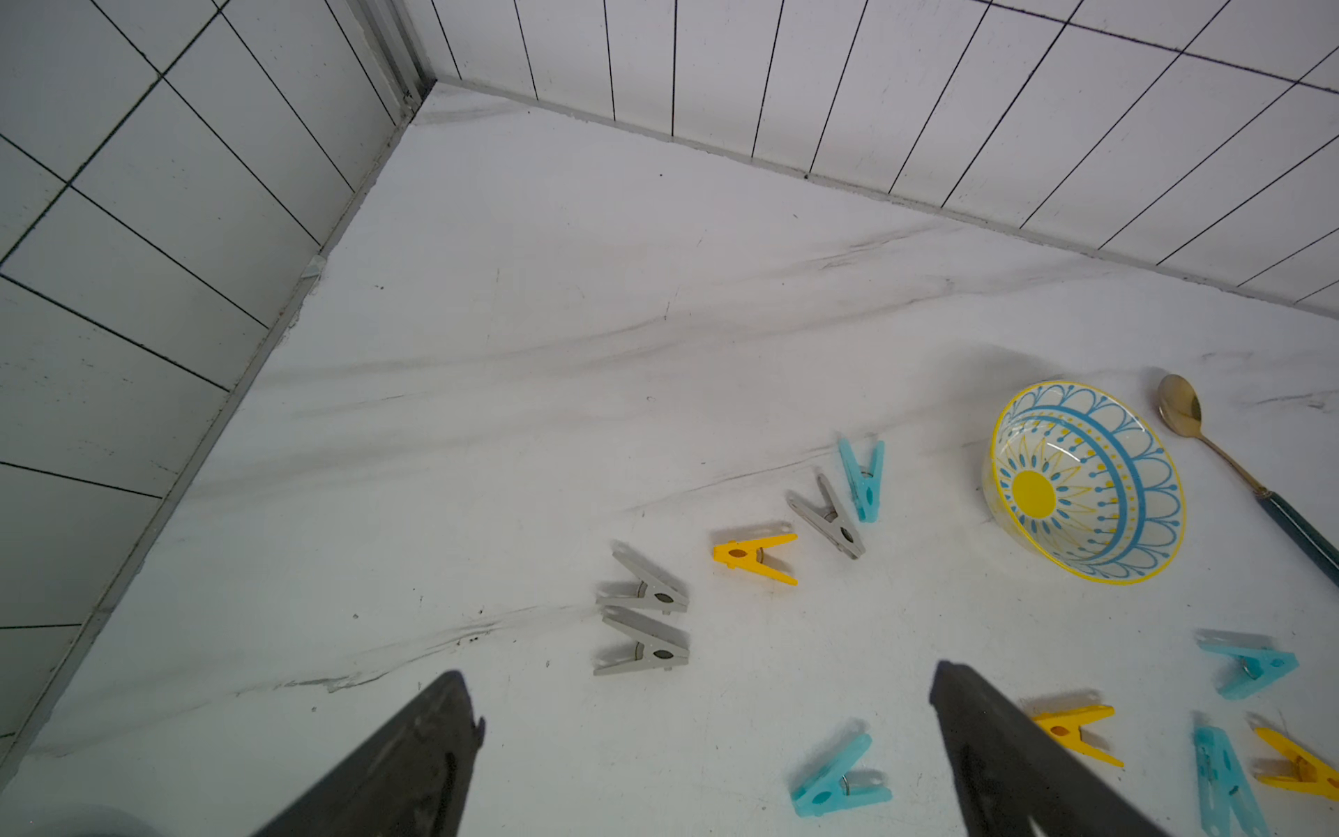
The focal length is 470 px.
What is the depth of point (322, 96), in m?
0.381
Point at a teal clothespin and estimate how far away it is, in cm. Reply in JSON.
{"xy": [841, 778], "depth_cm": 26.7}
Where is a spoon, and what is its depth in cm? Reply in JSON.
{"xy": [1181, 413], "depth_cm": 36.5}
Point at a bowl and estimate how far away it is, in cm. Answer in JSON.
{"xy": [1086, 482], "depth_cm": 32.9}
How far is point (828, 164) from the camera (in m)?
0.438
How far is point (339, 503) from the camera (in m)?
0.300
